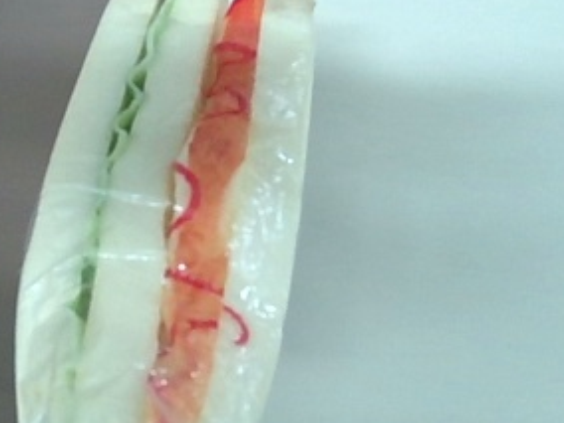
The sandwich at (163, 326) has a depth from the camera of 115 millimetres.
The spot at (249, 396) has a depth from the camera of 118 millimetres.
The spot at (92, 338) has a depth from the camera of 114 millimetres.
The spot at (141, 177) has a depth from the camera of 127 millimetres.
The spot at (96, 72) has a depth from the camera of 147 millimetres.
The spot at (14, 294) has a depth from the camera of 291 millimetres.
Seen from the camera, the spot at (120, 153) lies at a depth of 130 millimetres.
